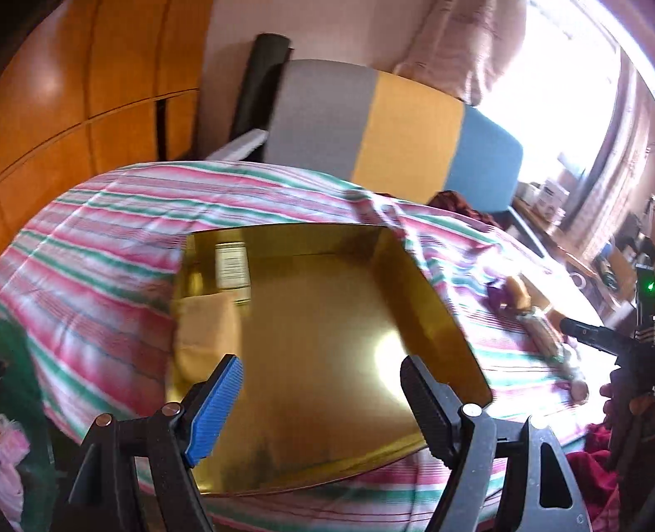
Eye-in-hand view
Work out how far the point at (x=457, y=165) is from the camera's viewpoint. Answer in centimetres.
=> approx. 90.6 cm
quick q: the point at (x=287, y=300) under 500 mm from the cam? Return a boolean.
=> true
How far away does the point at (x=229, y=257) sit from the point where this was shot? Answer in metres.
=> approx. 0.279 m
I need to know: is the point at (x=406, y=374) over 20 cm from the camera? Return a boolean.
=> false
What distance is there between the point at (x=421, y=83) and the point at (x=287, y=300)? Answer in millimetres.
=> approx. 1140 mm
